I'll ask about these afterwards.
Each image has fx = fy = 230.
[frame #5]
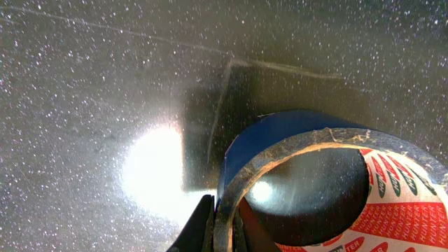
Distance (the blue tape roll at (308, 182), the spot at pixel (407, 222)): 4.5 cm
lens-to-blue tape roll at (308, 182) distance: 12.7 cm
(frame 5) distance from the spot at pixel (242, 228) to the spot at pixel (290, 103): 7.4 cm
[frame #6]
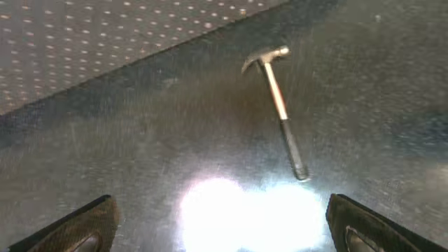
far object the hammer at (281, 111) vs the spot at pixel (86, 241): the hammer at (281, 111)
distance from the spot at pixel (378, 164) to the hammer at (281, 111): 14.0 cm
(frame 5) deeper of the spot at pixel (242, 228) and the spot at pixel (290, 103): the spot at pixel (290, 103)
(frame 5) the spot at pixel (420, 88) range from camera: 12.1 cm
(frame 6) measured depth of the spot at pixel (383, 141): 29.3 cm
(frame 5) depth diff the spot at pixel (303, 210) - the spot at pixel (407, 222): 3.4 cm
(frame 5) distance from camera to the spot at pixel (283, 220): 12.9 cm
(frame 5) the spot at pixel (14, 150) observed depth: 13.3 cm
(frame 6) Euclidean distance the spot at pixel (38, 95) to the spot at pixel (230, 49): 32.0 cm
